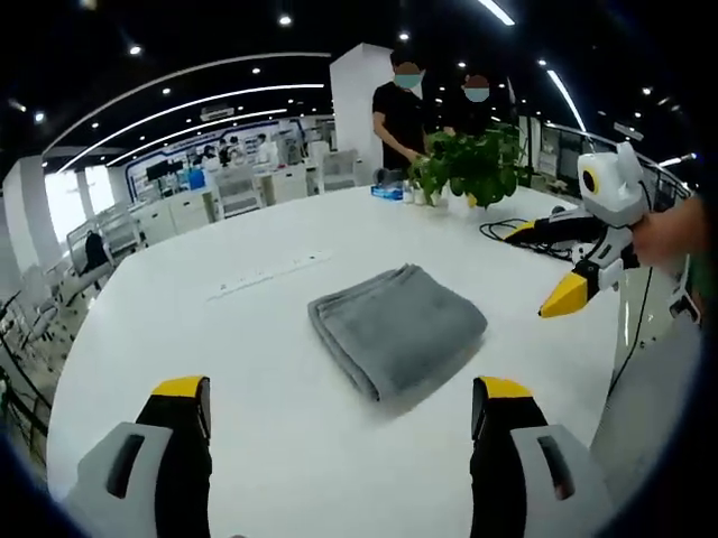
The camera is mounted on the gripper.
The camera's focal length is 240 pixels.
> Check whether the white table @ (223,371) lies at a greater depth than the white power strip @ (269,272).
No
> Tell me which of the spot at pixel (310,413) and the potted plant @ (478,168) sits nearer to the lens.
The spot at pixel (310,413)
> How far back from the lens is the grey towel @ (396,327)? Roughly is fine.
27 centimetres
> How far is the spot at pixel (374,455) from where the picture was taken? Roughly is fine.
17 centimetres
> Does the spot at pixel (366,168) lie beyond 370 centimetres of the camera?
No
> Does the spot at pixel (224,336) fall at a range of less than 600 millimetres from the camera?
Yes
